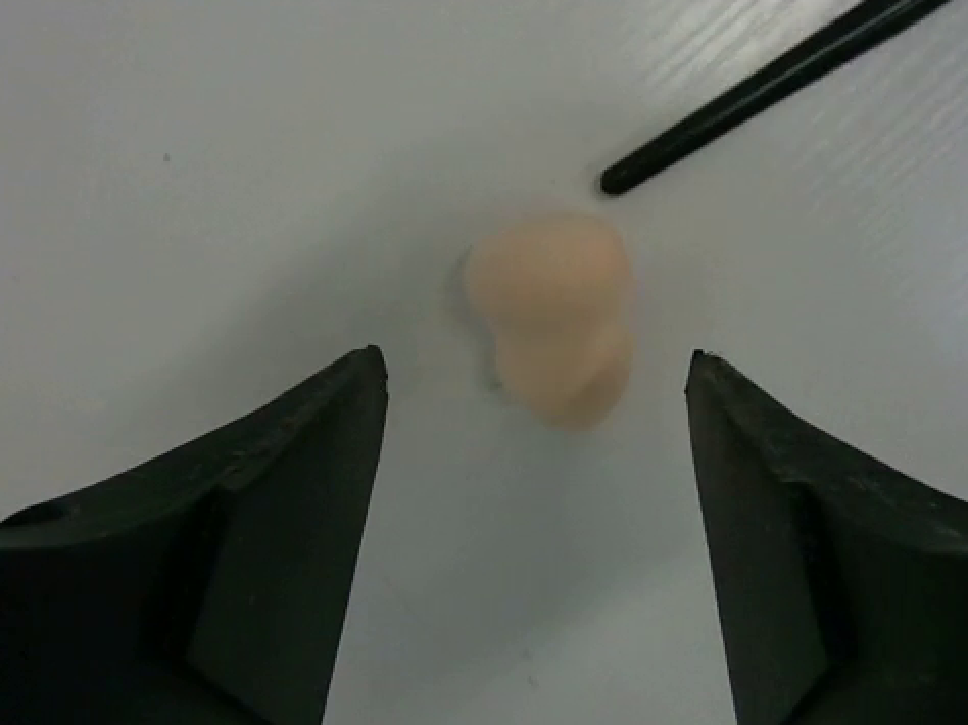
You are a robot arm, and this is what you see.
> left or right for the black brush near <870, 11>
right
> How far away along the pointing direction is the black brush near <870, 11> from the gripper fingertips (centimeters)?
9.0
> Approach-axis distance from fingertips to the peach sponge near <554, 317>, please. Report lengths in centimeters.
2.8
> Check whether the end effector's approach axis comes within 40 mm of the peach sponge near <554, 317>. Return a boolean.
True
